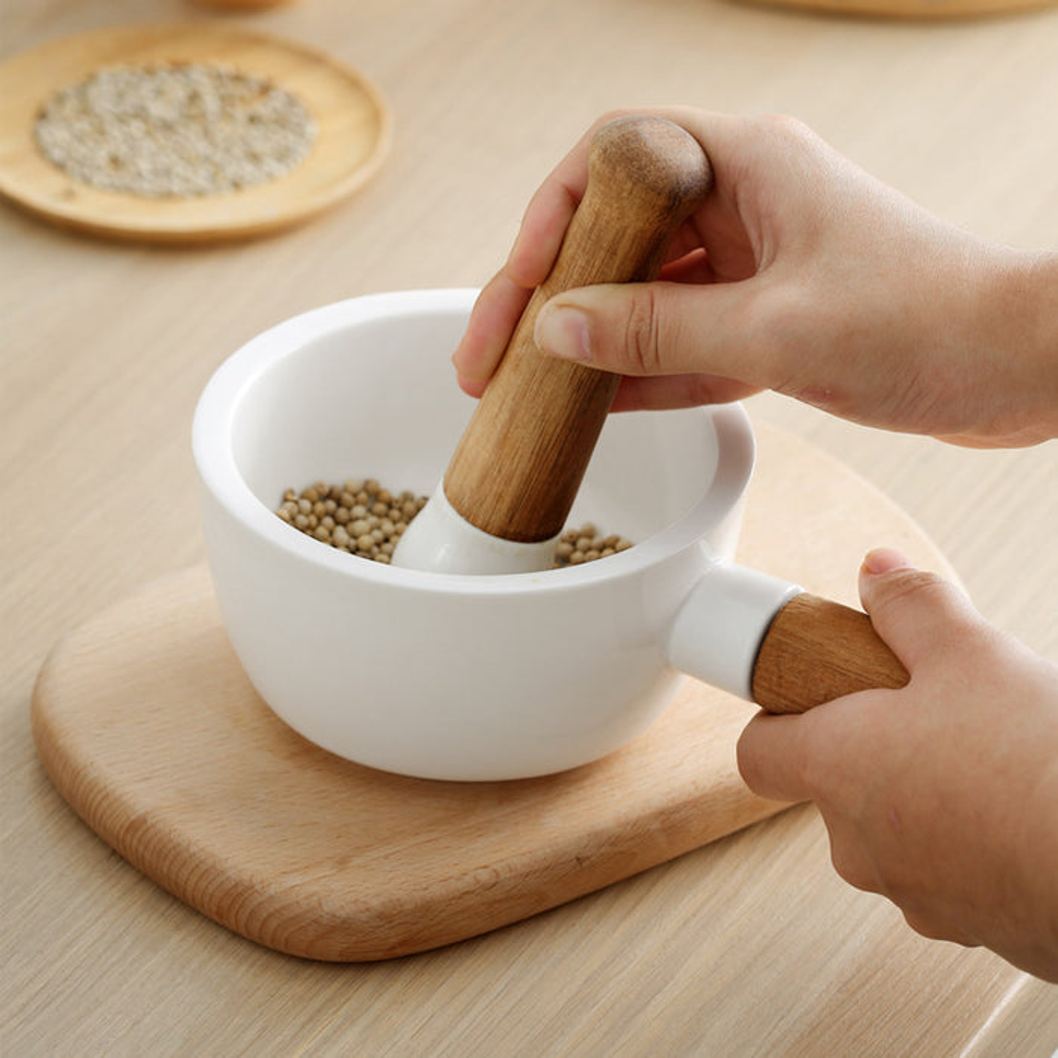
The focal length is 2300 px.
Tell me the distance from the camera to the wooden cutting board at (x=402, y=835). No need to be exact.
I'd say 53 cm.
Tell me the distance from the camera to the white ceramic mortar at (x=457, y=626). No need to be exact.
I'd say 49 cm.
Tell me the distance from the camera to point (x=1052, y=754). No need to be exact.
I'd say 46 cm.
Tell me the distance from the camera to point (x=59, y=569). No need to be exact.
I'd say 62 cm.
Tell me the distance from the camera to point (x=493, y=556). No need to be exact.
I'd say 53 cm.
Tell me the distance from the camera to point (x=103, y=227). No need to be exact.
I'd say 75 cm.
